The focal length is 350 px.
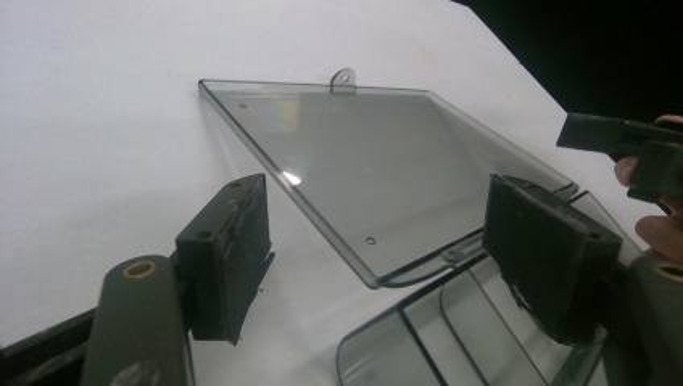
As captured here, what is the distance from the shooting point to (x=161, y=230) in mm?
116

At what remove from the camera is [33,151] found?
110 millimetres

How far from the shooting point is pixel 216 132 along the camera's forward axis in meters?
0.15

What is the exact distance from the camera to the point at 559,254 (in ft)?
0.23

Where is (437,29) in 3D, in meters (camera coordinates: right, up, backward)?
(0.110, 0.189, -0.401)

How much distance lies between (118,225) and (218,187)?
0.121ft

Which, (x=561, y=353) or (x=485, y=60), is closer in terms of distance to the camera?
(x=561, y=353)

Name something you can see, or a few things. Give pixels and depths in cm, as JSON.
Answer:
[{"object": "hinged lid", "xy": [355, 161], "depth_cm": 18.5}]

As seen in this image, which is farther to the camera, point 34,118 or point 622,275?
point 34,118

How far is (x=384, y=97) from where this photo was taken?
24.5cm

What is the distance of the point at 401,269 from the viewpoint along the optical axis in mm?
100

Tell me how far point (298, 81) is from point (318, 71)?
2.2cm

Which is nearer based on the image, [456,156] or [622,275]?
[622,275]

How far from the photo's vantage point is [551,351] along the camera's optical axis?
17.4cm

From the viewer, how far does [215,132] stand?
0.495 feet

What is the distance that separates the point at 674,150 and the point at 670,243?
72 millimetres

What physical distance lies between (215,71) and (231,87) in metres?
0.01

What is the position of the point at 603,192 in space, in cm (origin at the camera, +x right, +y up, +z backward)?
(27.3, 0.1, -36.2)
